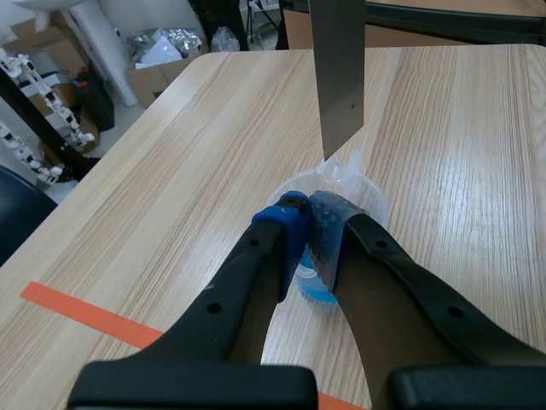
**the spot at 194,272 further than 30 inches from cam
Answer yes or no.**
no

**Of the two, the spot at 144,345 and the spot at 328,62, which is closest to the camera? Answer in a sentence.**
The spot at 328,62 is nearer.

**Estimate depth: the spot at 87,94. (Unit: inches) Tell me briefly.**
Estimated at 77.4 inches.

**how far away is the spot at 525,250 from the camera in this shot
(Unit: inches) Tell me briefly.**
Around 11.3 inches.

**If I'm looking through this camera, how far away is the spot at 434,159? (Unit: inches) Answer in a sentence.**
Its depth is about 14.8 inches.

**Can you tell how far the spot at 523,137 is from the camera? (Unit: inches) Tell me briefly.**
Estimated at 14.6 inches.

